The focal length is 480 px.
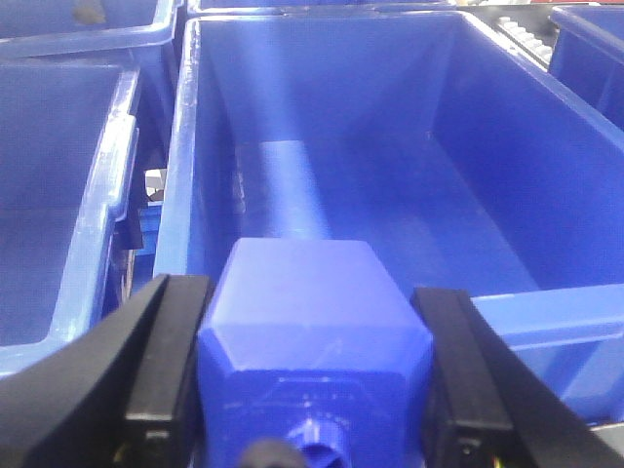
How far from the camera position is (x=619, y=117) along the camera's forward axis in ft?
1.751

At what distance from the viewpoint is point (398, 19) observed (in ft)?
1.964

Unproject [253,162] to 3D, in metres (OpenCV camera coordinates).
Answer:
(-0.063, -0.066, 0.638)

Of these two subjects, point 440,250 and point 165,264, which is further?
point 440,250

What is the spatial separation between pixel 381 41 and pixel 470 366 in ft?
1.920

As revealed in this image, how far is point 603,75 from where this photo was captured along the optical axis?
0.548 meters

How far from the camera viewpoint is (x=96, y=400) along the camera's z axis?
2.74 inches

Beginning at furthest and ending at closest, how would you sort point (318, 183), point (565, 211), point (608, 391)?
point (318, 183) > point (565, 211) > point (608, 391)

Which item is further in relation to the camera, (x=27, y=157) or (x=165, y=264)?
(x=27, y=157)

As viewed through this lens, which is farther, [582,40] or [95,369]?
[582,40]

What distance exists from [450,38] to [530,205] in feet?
0.852

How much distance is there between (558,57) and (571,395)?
0.465m

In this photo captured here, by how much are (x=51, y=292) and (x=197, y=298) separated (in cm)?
41.4

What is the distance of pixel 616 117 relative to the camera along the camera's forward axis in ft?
1.761

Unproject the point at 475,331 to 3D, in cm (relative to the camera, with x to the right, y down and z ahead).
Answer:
(3.4, 2.4, 9.5)

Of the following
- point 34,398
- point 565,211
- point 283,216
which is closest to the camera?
point 34,398

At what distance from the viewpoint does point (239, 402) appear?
7.7 centimetres

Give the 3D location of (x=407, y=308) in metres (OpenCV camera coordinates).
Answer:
(0.021, 0.019, 0.095)

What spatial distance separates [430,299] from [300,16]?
0.545 metres

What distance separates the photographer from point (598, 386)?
319 mm

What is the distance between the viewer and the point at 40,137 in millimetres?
496

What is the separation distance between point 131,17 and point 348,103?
0.379 metres

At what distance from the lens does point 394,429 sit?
8.0 centimetres
